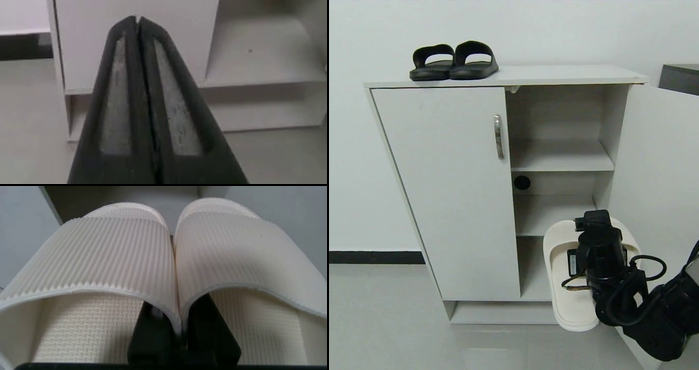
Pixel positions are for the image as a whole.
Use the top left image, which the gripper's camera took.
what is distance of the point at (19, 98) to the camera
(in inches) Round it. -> 32 inches
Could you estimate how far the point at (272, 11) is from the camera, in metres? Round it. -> 0.86 metres
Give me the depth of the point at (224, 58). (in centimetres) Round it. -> 77 centimetres
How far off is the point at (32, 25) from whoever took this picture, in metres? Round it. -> 0.84 metres
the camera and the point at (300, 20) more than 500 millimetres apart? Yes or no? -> Yes
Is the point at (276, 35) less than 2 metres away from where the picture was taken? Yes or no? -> Yes
